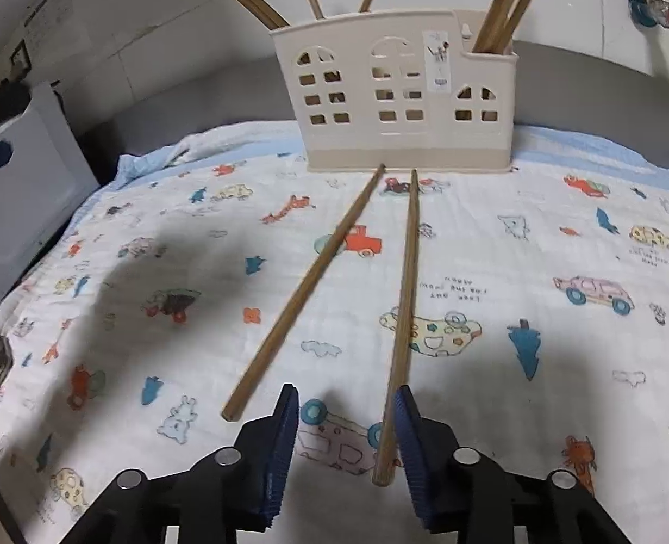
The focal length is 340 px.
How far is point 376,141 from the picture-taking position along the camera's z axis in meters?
0.27

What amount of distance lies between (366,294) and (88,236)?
383 millimetres

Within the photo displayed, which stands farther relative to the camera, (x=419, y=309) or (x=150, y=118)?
(x=150, y=118)

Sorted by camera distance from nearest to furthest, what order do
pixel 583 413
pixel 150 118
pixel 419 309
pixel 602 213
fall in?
pixel 583 413
pixel 419 309
pixel 602 213
pixel 150 118

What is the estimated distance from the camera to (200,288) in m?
0.22

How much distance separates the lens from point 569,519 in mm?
43

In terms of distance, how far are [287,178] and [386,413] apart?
244 millimetres

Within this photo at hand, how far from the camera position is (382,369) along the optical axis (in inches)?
5.91

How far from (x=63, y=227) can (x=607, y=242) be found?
27.04 inches

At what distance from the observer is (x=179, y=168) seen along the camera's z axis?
42.1 cm

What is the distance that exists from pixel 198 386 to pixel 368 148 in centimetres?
22.9

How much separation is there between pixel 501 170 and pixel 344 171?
0.14m

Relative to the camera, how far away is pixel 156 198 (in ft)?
1.19

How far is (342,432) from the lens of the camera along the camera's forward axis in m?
0.13

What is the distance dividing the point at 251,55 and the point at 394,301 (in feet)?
1.24

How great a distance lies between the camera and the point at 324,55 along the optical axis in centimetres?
22.4

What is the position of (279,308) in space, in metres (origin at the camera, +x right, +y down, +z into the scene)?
(-0.032, 0.021, 0.191)

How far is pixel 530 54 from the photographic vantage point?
25.5 cm

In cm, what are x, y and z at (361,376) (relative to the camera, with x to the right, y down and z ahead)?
(1.2, 4.8, 15.0)

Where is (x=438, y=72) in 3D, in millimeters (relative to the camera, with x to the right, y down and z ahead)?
(77, -154, 213)

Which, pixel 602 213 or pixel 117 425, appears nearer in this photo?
pixel 117 425

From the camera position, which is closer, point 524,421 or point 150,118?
point 524,421

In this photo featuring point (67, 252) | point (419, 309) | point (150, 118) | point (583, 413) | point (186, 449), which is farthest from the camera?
point (150, 118)
